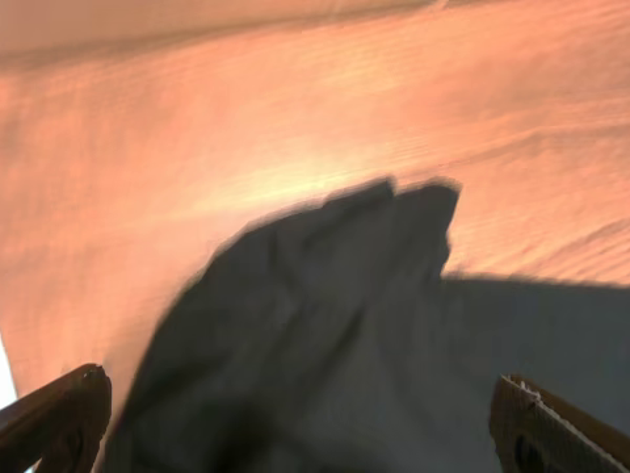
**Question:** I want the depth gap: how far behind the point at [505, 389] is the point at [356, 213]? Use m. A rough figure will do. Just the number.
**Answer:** 0.28

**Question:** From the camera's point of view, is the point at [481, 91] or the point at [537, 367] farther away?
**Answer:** point at [481, 91]

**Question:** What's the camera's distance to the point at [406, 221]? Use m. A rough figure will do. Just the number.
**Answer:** 0.37

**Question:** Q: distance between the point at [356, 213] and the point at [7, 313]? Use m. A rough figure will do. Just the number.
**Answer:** 0.28

